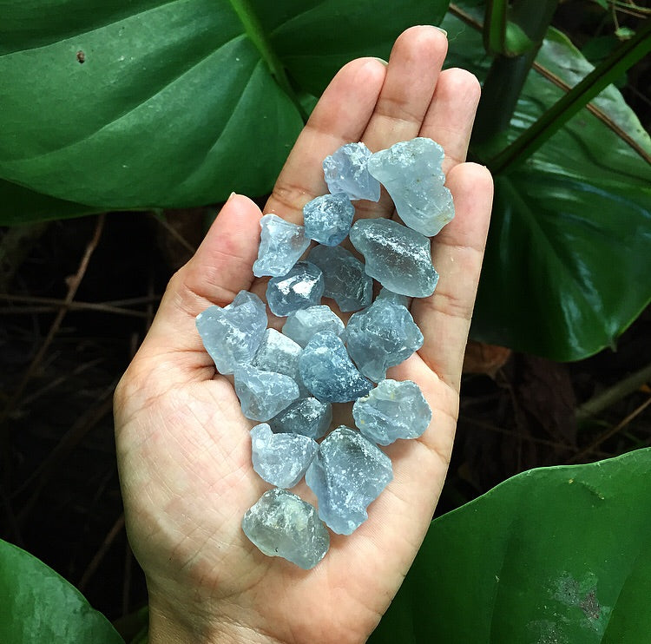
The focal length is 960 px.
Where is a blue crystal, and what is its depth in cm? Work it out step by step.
Pixel: (347, 478)
Edges: (339, 534), (354, 430)
Span in the image = √((354 - 339)² + (534 - 430)²) = 105 px
Actual span ≈ 2.8 cm
Depth = focal length × actual span / span in the image = 960 × 2.8 / 105 = 25.6 cm
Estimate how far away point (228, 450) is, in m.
0.253
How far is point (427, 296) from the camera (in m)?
0.274
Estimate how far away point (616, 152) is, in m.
0.360
